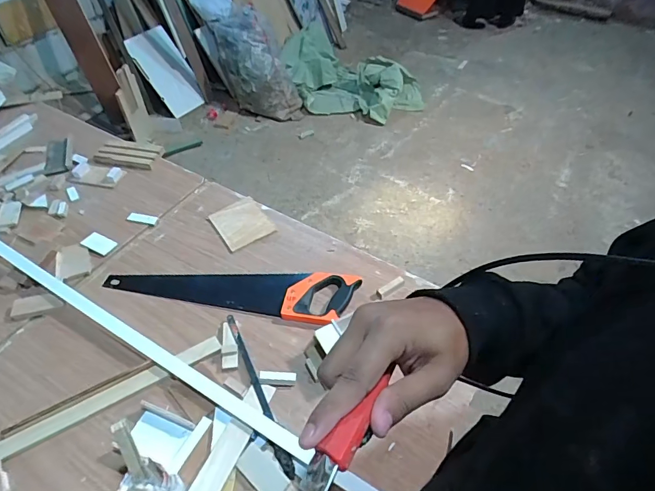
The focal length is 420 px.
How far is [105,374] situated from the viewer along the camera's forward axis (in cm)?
75.6

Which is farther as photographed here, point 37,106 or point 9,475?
point 37,106

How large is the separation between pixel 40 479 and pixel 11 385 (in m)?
0.19

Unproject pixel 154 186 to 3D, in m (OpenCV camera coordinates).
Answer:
(-0.450, -0.154, 1.105)

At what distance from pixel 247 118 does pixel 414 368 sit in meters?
2.68

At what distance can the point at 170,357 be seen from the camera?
2.456ft

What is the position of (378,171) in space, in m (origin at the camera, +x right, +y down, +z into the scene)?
(0.276, -0.394, 2.241)

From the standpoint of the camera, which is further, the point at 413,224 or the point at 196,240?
the point at 413,224

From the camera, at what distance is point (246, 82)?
266.1 centimetres

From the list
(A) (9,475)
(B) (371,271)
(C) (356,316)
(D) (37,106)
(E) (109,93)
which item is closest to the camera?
(C) (356,316)

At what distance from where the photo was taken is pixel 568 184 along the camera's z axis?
211.9 centimetres

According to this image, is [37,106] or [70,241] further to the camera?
[37,106]

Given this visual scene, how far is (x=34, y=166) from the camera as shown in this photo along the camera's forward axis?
3.885ft

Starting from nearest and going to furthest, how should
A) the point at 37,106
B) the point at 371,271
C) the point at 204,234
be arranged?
1. the point at 371,271
2. the point at 204,234
3. the point at 37,106

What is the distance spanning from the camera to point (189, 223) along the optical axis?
3.331 feet

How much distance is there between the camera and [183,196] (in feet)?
3.55

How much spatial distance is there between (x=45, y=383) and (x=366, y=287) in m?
0.61

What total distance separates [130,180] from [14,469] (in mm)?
699

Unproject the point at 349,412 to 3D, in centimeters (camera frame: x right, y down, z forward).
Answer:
(1.3, 9.8, 24.5)

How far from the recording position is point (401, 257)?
1.88m

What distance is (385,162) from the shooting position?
2301 millimetres

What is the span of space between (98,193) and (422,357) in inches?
41.78

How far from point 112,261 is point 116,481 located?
1.521 feet
